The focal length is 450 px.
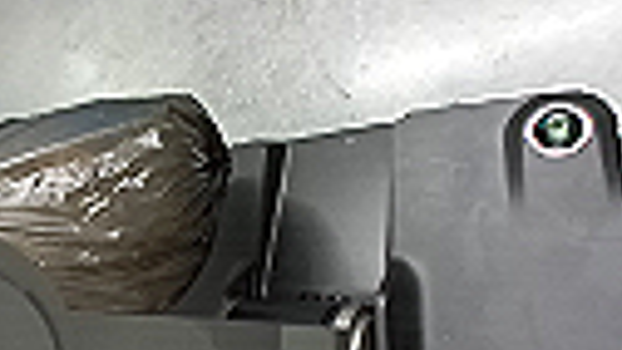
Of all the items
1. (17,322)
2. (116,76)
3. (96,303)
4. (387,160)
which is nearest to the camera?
(17,322)

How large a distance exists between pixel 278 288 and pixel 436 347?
0.761 feet

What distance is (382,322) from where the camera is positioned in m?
0.442

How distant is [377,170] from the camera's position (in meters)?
0.606

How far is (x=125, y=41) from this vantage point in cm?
132.8

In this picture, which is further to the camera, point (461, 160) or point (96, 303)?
point (461, 160)

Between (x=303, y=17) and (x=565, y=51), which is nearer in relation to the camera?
(x=565, y=51)

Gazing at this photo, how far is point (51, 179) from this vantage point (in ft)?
1.276

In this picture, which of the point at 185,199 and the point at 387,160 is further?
the point at 387,160

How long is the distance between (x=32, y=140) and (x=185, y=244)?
173mm

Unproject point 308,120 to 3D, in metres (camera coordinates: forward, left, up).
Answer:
(0.954, 0.006, 0.115)

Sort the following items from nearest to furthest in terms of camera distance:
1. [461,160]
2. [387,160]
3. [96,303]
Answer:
[96,303] < [461,160] < [387,160]

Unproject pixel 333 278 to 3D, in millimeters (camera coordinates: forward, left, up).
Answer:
(566, -28, -133)

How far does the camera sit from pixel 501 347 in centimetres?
42.6

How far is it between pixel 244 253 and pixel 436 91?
468mm

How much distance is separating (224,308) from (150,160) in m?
0.210

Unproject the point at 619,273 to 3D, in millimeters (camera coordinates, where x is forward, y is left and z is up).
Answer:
(406, -272, -88)

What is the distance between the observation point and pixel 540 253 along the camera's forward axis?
0.440m

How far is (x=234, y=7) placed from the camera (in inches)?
44.48

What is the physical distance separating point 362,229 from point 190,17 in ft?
2.935

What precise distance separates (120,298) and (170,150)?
0.500 ft

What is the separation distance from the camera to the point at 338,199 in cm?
61.9

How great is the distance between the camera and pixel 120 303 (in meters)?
0.420
